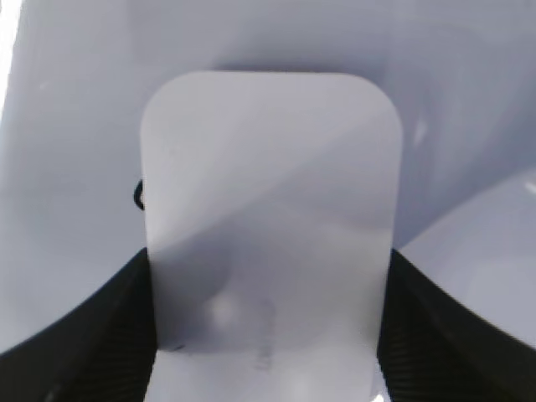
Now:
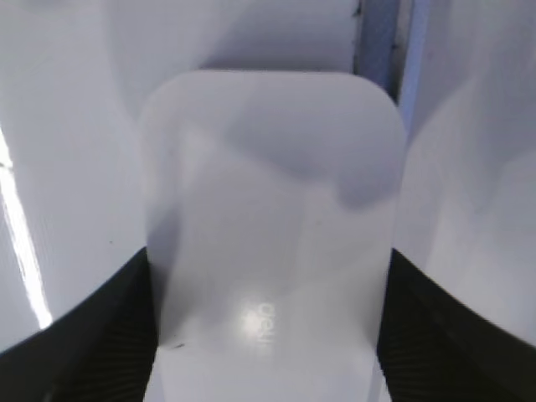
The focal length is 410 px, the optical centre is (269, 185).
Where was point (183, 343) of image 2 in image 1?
moved
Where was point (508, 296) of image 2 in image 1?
out of view
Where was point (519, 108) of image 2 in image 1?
out of view
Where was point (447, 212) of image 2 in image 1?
out of view
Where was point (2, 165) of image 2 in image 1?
out of view
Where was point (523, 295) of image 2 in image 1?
out of view
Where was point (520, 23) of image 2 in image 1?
out of view
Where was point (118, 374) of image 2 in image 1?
on the gripper
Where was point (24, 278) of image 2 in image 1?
out of view
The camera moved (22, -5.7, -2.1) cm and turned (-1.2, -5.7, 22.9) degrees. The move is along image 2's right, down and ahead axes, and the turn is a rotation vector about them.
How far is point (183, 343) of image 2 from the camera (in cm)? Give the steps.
Same point in image 1: it moved, so can't triangulate
Estimated depth ≈ 11.2 cm
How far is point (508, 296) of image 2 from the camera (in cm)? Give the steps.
Same point in image 1: out of view, so can't triangulate
Estimated depth ≈ 16.3 cm
